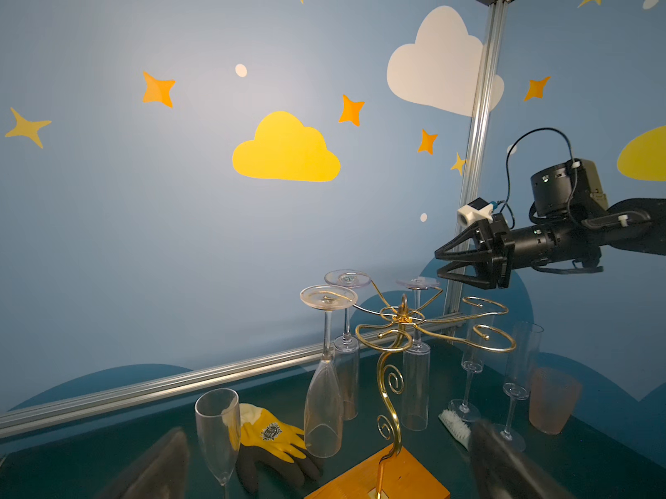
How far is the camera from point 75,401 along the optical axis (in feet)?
1.630

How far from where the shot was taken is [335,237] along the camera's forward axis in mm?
734

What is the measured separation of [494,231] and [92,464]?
76.5 centimetres

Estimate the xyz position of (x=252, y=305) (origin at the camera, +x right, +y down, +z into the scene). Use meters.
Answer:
(-0.194, 0.128, 0.656)

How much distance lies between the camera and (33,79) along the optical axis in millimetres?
438

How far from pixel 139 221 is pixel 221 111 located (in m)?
0.250

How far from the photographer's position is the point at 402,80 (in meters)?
0.747

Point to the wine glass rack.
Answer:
[403, 319]

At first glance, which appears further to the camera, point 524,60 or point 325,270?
point 524,60

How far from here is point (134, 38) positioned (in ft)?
1.596

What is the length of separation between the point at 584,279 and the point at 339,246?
58.7 centimetres

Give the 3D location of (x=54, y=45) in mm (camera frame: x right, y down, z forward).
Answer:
(-420, -286, 445)

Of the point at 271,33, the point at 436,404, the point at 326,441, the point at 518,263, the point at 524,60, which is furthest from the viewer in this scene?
the point at 524,60

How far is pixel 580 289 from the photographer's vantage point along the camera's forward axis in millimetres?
684

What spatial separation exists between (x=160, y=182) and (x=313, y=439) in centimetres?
49.5

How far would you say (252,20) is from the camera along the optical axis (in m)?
0.563

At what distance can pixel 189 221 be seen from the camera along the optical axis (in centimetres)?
56.3

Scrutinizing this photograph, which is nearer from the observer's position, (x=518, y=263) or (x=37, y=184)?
(x=518, y=263)
